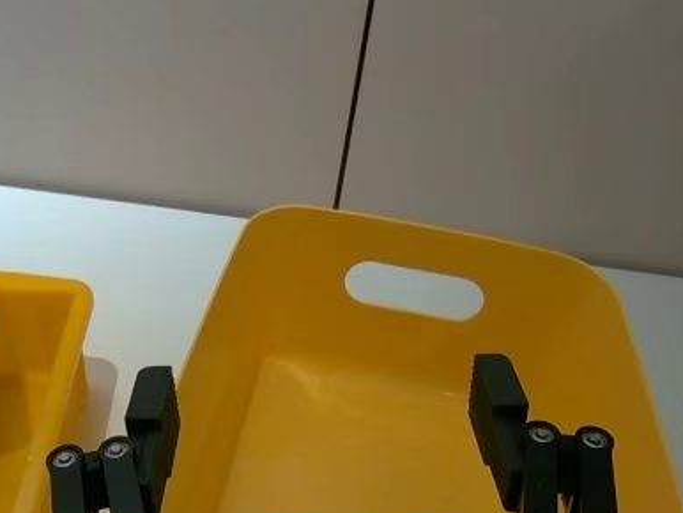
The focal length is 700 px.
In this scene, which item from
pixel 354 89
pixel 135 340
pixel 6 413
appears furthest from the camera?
pixel 354 89

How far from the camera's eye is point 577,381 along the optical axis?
1.289ft

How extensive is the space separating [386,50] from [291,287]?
7.29 inches

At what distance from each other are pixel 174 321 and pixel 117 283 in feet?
0.176

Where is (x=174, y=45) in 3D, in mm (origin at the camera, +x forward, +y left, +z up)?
(488, 118, 149)

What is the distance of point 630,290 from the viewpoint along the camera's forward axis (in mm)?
582

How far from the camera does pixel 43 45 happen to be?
1.594 ft

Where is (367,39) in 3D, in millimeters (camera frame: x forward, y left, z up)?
(483, -17, 149)

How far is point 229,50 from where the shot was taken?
489 millimetres

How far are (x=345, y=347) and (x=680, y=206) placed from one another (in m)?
0.290

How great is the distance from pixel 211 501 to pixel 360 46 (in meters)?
0.313

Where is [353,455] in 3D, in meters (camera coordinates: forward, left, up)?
(0.406, -0.006, -0.117)

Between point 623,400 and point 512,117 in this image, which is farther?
point 512,117

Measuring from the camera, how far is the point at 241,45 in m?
0.487

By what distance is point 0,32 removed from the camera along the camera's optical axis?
1.574 feet

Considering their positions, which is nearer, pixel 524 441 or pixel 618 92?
pixel 524 441

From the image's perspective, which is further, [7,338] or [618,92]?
[618,92]

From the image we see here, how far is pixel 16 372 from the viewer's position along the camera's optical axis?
40.5cm

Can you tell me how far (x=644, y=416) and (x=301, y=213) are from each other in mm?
197

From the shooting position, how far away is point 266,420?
1.359ft

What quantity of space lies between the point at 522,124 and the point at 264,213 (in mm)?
231

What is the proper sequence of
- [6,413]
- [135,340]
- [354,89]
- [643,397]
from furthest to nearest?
[354,89]
[135,340]
[6,413]
[643,397]

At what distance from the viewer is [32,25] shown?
477 millimetres
